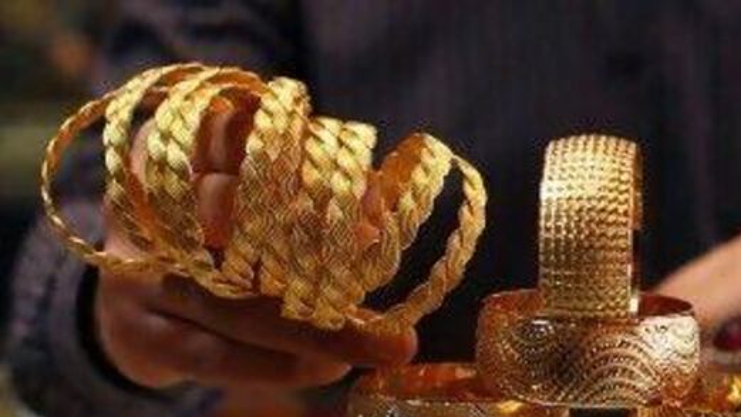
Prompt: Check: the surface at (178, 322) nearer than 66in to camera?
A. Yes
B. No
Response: A.

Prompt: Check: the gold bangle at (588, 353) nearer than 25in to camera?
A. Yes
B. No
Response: B.

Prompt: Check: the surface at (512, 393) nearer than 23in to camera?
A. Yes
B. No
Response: B.

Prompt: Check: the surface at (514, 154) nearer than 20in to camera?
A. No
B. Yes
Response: A.

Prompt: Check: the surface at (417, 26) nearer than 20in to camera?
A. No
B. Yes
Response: A.

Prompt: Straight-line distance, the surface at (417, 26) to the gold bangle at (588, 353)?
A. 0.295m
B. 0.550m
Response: A.

